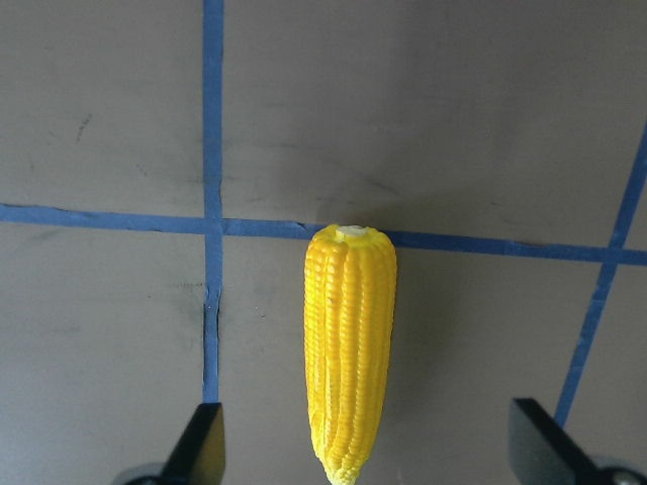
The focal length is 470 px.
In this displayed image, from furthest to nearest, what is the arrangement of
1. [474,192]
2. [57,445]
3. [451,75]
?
[57,445]
[474,192]
[451,75]

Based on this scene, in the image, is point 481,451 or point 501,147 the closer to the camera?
point 501,147

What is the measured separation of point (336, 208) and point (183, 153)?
0.090 metres

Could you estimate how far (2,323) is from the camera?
290mm

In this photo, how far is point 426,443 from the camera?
0.327 m

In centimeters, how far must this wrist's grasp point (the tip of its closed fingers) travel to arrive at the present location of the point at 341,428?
11.9

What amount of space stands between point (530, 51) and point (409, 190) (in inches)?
3.70

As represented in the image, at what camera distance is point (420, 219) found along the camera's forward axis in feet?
0.892

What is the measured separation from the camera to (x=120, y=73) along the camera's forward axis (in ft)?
0.793

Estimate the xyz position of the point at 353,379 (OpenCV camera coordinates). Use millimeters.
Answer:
(14, 75, 255)

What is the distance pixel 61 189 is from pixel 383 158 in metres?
0.181

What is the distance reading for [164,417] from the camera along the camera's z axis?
0.316 m

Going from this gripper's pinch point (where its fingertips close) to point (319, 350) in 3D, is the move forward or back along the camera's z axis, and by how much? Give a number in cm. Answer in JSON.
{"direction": "forward", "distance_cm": 9.4}

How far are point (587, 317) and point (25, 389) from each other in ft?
1.205

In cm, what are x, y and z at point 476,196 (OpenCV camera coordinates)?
(8.5, -2.6, 26.7)

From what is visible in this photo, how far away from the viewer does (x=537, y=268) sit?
283mm

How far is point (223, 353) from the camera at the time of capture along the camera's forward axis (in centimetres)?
30.0

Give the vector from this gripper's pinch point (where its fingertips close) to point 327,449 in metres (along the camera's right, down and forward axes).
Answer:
(-0.012, 0.065, 0.118)

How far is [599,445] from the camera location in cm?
33.1

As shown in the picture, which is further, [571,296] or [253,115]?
[571,296]

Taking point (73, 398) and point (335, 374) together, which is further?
point (73, 398)

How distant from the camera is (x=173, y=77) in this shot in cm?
24.3

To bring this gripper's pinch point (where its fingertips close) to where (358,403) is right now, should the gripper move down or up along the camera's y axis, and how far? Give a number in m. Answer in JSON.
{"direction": "down", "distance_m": 0.032}

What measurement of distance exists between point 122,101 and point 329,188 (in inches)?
4.67

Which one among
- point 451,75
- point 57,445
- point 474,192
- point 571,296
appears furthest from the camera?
point 57,445

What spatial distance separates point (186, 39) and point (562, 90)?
7.80 inches

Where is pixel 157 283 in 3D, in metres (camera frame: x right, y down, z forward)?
(-0.103, 0.025, 0.282)
